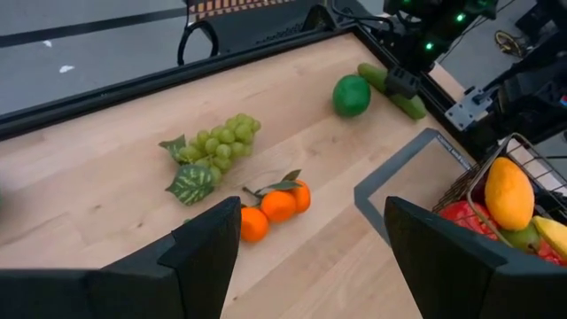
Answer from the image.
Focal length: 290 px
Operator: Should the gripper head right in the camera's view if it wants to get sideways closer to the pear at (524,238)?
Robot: yes
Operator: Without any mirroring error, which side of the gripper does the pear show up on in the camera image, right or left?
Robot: right
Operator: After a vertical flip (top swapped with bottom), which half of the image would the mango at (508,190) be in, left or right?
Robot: right
